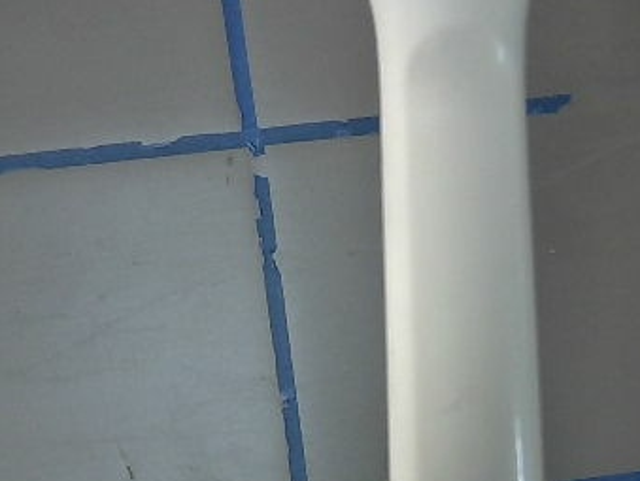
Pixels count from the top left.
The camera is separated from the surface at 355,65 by 0.500 m.
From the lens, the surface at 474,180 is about 0.137 m away.
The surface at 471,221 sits 0.136 m from the camera.
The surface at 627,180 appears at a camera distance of 0.502 m.
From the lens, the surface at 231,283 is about 0.522 m away.
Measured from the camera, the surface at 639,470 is 0.530 m away.
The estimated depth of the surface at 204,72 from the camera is 0.504 m.
